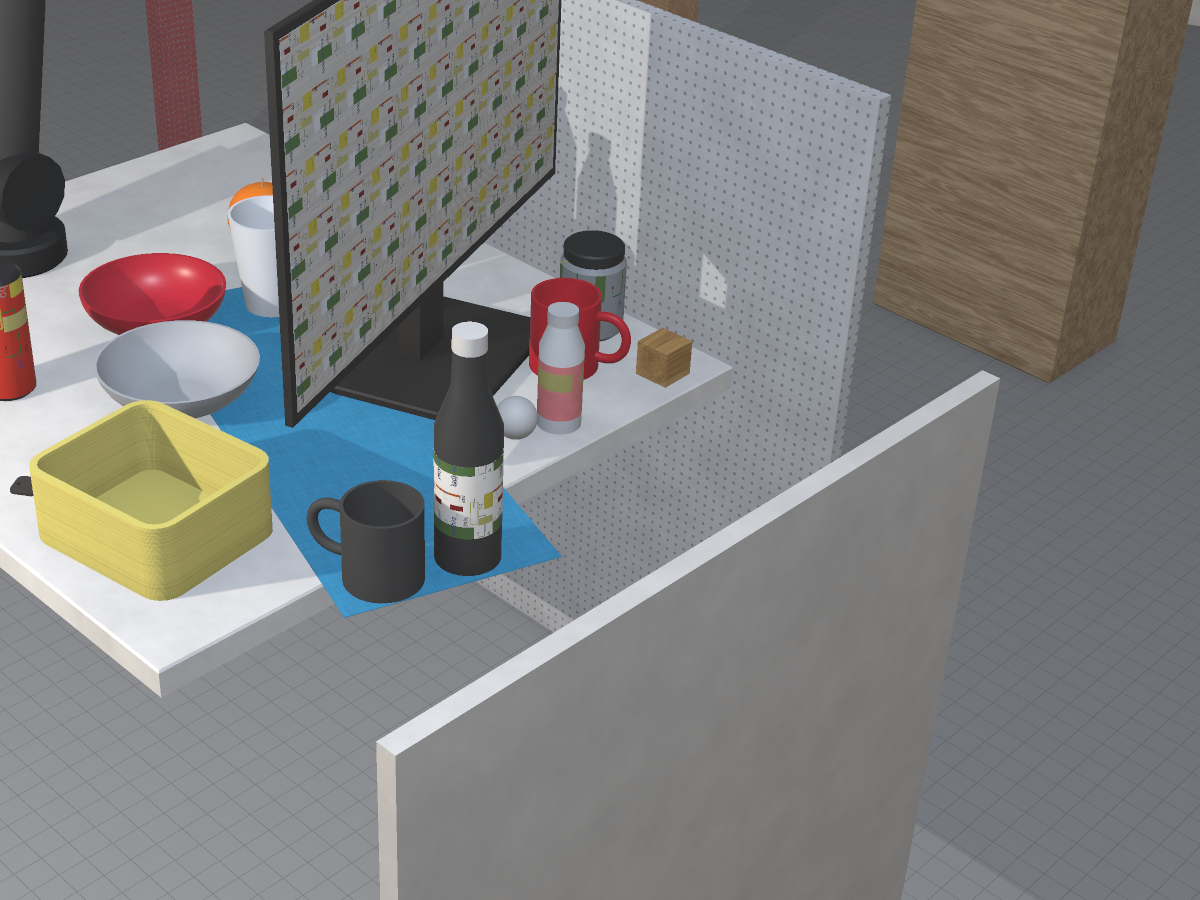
Q1. the camera and the bowl at (178, 365) less than 1 m apart? Format: JSON
A1. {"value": false}

Q2. Between point (567, 482) and the cube at (663, 357), which is nearer the lens? Format: JSON
A2. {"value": "cube at (663, 357)"}

Q3. Check which of point (1130, 730) and point (385, 399) is farther from the camera. Format: JSON
A3. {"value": "point (1130, 730)"}

Q4. Pick the nearer of point (638, 517) and the monitor at (400, 185). Format: JSON
A4. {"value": "monitor at (400, 185)"}

Q5. whether point (413, 398) is farther from the viewer than point (487, 454)
Format: JSON
A5. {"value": true}

Q6. Range to the bottle at (561, 371) in m? Format: JSON
A6. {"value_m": 1.81}

Q7. 1 m: is point (544, 38) farther than that from the camera? Format: JSON
A7. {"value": true}

